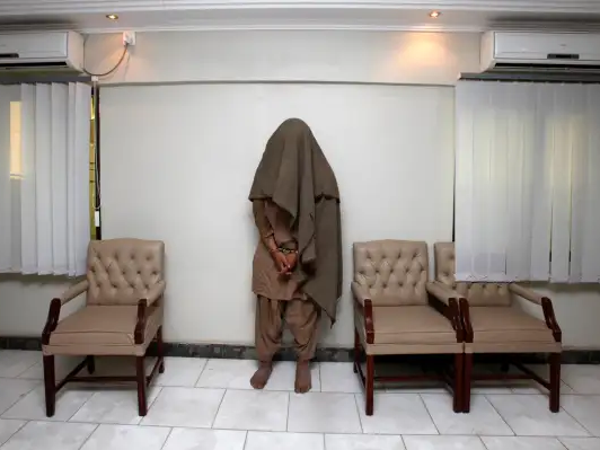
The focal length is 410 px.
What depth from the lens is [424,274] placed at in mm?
2909

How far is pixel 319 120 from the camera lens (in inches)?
120

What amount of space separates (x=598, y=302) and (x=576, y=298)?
17 cm

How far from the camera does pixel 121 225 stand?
3.09 metres

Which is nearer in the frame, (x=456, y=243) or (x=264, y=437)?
(x=264, y=437)

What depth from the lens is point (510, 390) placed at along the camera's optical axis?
2.74 metres

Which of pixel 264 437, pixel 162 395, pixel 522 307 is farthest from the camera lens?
pixel 522 307

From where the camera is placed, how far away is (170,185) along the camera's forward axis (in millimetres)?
3080

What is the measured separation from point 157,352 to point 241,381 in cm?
72

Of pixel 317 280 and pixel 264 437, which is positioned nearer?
pixel 264 437

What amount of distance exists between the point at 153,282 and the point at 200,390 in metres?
0.79

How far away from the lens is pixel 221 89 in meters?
3.04

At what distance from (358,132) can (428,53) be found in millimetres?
748

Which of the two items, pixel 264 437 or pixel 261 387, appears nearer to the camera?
pixel 264 437

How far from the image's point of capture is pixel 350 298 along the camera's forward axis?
10.2 feet

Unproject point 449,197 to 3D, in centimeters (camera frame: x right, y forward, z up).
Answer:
(111, 310, 20)

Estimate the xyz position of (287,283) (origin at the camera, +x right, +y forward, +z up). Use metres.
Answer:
(-0.09, 2.69, -0.38)

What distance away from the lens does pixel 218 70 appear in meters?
2.98

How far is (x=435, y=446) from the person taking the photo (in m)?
2.15

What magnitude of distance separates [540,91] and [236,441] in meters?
2.99

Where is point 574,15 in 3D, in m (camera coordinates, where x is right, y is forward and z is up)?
(1.83, 2.80, 1.40)

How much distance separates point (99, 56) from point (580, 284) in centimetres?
399

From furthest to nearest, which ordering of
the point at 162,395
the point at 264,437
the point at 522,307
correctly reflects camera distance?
the point at 522,307 > the point at 162,395 > the point at 264,437
